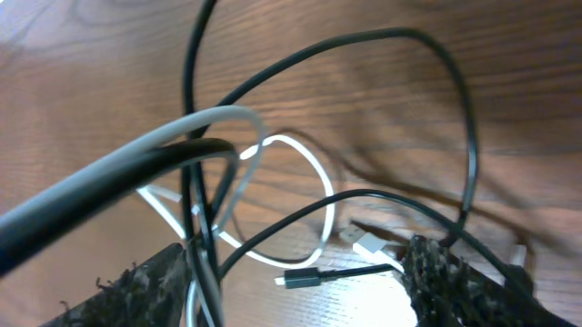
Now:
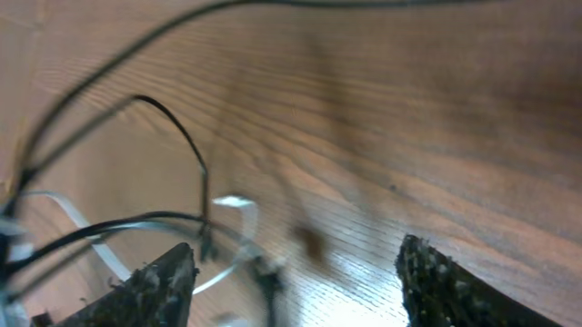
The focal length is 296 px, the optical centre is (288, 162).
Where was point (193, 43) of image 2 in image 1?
[116, 107]
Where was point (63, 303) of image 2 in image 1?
out of view
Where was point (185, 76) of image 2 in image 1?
[118, 141]
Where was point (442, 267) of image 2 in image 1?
on the gripper
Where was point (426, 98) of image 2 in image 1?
[334, 104]
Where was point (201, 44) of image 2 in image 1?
[124, 107]
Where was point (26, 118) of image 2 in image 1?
out of view
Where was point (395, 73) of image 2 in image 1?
[301, 87]
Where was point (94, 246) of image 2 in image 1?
out of view
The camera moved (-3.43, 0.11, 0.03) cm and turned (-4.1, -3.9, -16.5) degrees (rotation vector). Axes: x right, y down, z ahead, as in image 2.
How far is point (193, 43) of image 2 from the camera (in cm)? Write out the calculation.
Match in image 1: (116, 107)
Lens distortion: small
Without the rotation = (116, 107) rotated by (4.1, 3.9, 16.5) degrees = (163, 44)
Shift in x = 163 - 193 = -30 px
Pixels from centre = 163 - 288 = -125 px
Depth = (focal length * move right - pixels from centre * move ahead) / shift = (296 * (-3.43) - (-125) * 0.03) / (-30) = (-1015.28 - (-3.75)) / (-30) = -1011.53 / (-30) = 33.7 cm
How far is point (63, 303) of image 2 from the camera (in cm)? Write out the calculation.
Match in image 1: out of view, so can't triangulate
Estimated depth ≈ 49.8 cm
